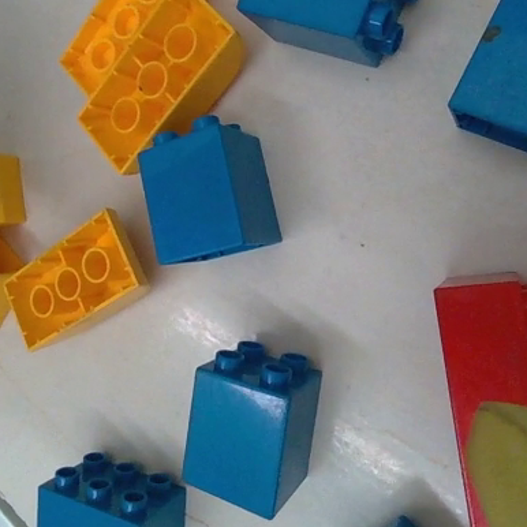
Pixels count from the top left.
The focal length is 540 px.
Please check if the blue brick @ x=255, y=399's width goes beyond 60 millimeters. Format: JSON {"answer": false}
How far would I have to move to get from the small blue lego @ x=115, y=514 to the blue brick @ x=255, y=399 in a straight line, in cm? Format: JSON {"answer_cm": 7.4}
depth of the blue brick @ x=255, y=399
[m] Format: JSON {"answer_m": 0.158}
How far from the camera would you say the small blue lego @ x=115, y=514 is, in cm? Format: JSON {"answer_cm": 18.7}
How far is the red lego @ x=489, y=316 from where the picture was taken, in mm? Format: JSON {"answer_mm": 127}
